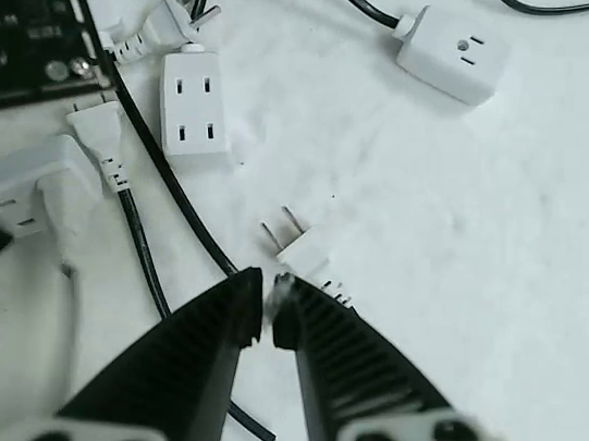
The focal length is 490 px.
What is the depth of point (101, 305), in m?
0.213
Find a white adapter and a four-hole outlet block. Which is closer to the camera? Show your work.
White adapter: at (19, 185), depth: about 17.6 cm
Four-hole outlet block: at (194, 102), depth: about 21.4 cm
Comparison: 17.6 < 21.4
Closer to the camera: white adapter
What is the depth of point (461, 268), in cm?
23.1
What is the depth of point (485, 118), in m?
0.246
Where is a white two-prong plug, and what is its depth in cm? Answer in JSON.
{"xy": [304, 247], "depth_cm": 21.7}
